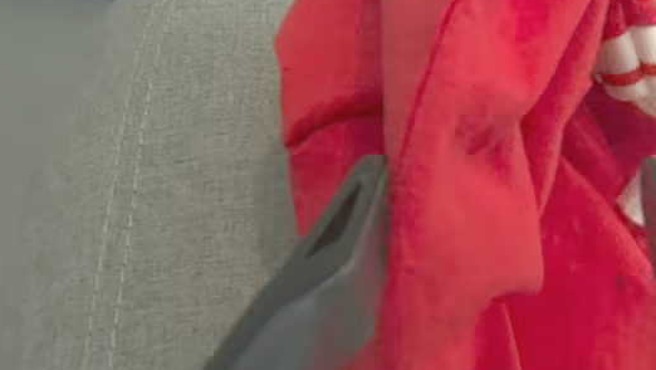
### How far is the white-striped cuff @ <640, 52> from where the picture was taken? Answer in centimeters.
~13.4 cm

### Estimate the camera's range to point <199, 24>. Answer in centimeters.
~27.4 cm

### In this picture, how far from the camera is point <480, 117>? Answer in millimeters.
~97 mm

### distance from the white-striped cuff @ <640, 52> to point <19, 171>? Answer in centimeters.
~54.8 cm

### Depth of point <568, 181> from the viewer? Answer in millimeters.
~147 mm

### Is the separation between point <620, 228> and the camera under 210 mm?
yes

